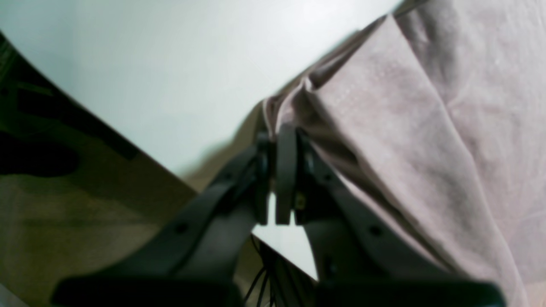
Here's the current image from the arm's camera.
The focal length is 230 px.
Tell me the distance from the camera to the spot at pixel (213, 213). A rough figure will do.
I'd estimate 0.07 meters.

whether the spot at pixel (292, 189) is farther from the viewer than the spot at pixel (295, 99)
no

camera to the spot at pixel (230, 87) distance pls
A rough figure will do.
Its depth is about 0.14 meters.

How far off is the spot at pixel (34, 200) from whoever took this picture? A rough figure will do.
Approximately 0.72 meters.

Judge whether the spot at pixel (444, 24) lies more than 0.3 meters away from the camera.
no

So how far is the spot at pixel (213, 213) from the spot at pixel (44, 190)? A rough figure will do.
Approximately 0.98 meters.

